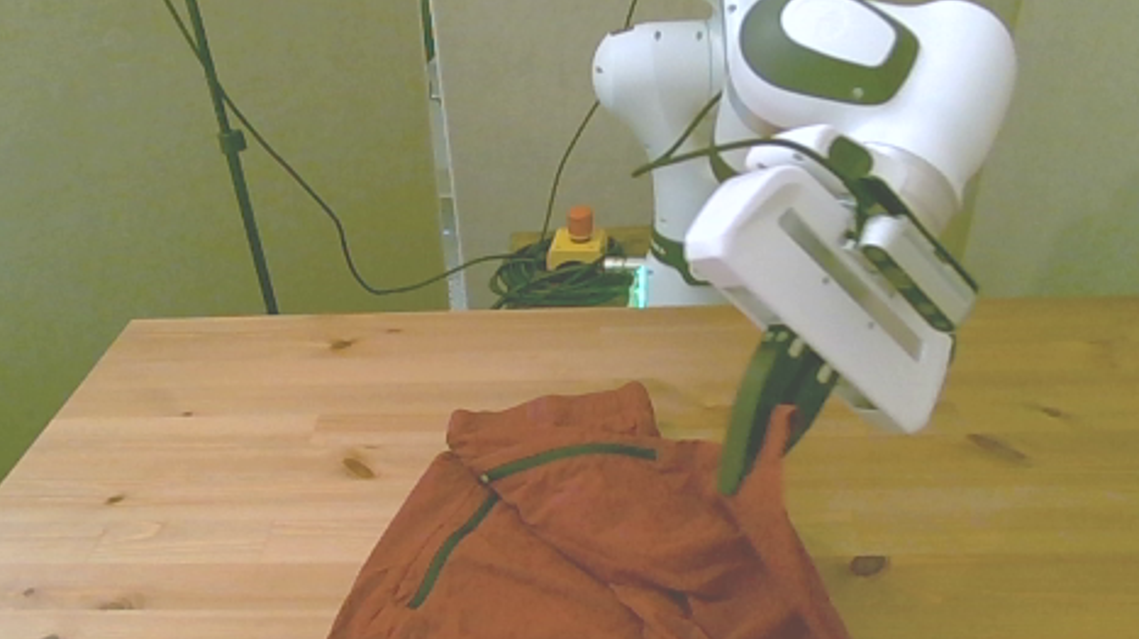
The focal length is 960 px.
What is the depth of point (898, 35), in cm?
58.8
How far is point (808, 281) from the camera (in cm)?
56.6
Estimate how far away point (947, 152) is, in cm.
58.3
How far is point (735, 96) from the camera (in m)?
0.631
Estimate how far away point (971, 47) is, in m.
0.596
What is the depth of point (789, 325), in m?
0.566
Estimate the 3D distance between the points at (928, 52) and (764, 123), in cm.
10.6
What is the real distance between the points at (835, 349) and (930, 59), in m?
0.193
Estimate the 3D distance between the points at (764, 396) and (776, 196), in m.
0.116
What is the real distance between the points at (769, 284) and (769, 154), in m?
0.083
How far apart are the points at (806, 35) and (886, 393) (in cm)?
22.7
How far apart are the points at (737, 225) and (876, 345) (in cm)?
12.9
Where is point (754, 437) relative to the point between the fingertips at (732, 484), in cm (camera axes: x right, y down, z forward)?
1.1, -2.8, -0.8
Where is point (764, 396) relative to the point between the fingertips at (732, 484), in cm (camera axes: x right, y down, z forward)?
1.8, -5.2, -0.5
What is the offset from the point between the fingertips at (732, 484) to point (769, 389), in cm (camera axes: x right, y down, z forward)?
2.1, -5.7, -0.4
